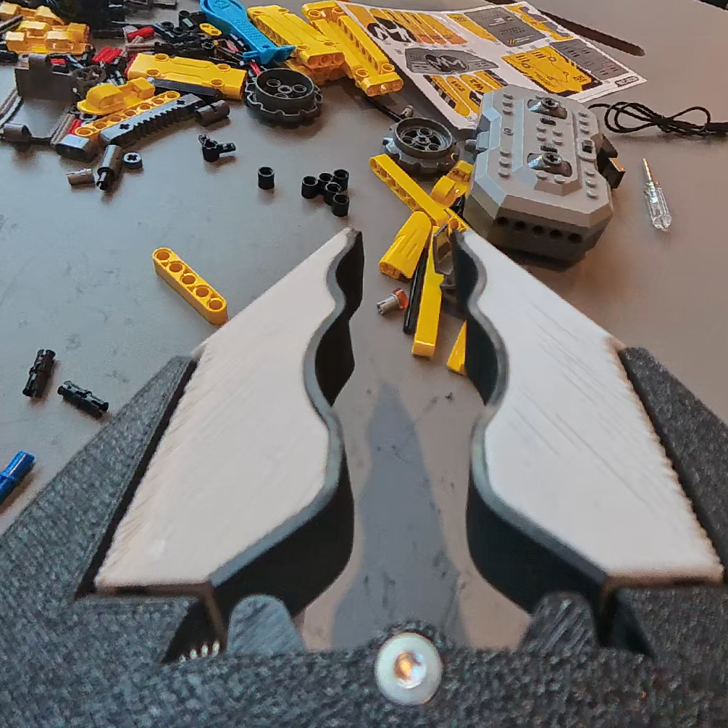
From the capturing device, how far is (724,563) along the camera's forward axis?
0.212 ft

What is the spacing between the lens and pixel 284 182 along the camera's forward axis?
27.3 cm

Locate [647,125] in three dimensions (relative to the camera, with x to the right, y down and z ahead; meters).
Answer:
(0.179, -0.150, 0.335)

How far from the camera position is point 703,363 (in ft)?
0.79

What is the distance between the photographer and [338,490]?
0.08m

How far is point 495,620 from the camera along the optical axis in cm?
17.6

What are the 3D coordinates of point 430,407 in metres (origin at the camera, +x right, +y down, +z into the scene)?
(0.026, 0.014, 0.213)

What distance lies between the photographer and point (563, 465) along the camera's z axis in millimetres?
76

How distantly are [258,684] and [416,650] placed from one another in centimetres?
1.5

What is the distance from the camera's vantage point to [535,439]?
0.262 feet

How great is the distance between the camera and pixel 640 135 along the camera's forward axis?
0.34 m

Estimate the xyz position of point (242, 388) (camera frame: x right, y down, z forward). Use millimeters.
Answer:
(-17, 3, 91)

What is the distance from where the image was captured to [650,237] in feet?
0.93
